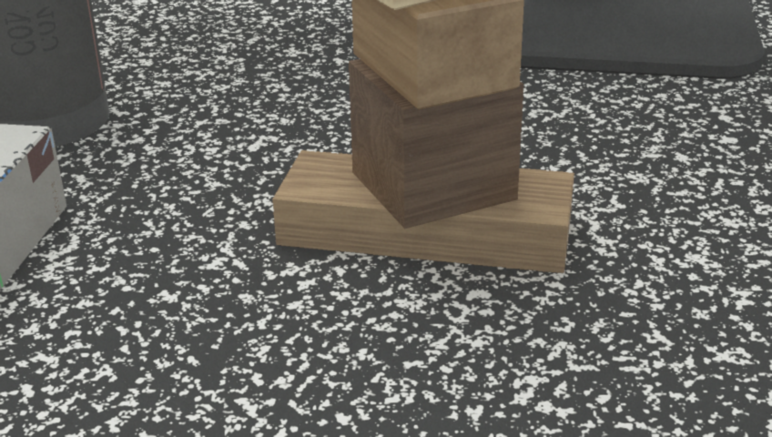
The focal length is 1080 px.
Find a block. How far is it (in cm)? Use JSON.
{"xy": [433, 149], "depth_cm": 38.7}
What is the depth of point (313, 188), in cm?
42.5
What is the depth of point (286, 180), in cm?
43.1
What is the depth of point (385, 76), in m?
0.39
